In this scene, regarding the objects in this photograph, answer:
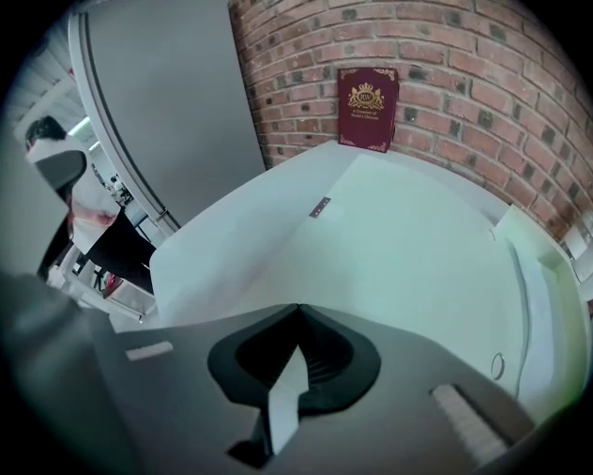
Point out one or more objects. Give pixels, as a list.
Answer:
- folder (402, 242)

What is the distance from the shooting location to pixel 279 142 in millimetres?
583

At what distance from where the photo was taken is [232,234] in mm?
189

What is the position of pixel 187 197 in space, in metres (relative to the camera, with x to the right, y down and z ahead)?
(-0.417, -0.150, 0.453)

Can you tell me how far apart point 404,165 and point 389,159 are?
44 millimetres

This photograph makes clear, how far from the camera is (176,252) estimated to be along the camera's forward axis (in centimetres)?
18.1

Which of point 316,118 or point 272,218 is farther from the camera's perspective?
point 316,118

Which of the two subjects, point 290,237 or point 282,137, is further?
point 282,137

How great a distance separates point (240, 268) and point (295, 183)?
181 millimetres

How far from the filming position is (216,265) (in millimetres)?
159

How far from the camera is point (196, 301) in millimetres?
130

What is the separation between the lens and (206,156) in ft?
1.444

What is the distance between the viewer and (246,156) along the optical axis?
56.5 cm

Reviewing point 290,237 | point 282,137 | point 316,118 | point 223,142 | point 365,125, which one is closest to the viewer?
point 290,237

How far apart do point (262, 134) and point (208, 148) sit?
0.298 metres

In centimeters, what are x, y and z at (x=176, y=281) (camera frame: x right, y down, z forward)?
(-15.5, 5.7, 14.9)

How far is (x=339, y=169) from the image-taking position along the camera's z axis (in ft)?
0.899

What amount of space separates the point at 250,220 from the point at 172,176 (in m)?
0.443
